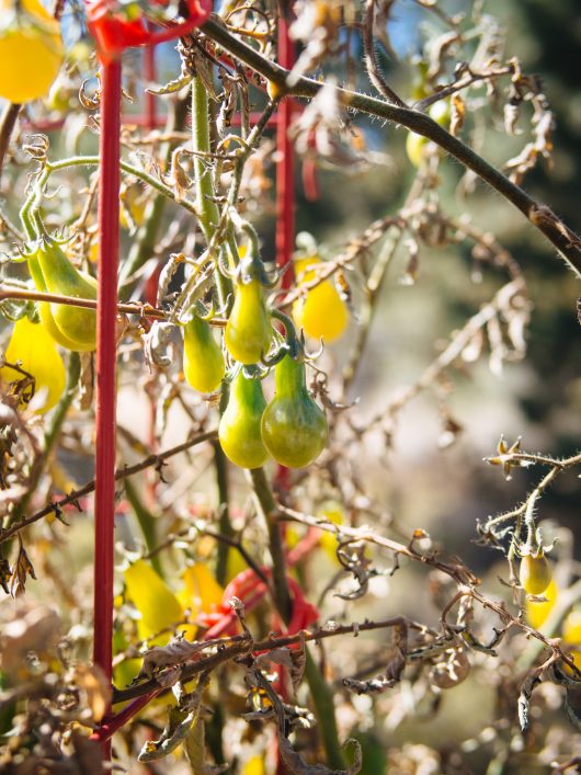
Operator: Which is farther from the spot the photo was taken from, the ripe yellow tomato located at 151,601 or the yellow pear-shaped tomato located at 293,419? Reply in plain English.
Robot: Between the ripe yellow tomato located at 151,601 and the yellow pear-shaped tomato located at 293,419, the one lying at greater depth is the ripe yellow tomato.
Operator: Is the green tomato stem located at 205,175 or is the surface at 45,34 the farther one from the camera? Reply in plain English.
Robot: Of the green tomato stem located at 205,175 and the surface at 45,34, the one farther from the camera is the green tomato stem located at 205,175.
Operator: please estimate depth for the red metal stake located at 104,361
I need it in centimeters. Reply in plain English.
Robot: The camera sees the red metal stake located at 104,361 at a depth of 42.4 cm.
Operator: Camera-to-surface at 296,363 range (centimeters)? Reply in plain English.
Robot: In this image, the depth of the surface at 296,363 is roughly 45.7 cm.
